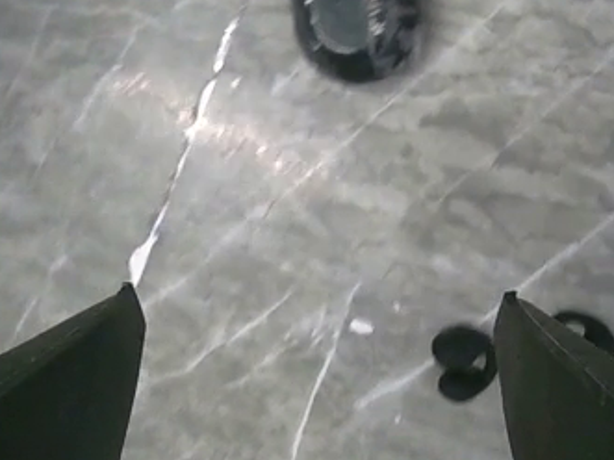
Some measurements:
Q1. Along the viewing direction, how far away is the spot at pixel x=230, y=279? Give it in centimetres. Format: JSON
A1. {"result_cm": 27.3}

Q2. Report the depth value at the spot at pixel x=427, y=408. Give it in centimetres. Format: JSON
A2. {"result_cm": 26.6}

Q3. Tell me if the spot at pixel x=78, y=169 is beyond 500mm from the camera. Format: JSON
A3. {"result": false}

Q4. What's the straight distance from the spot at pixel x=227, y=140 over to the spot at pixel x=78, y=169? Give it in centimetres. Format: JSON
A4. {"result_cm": 6.1}

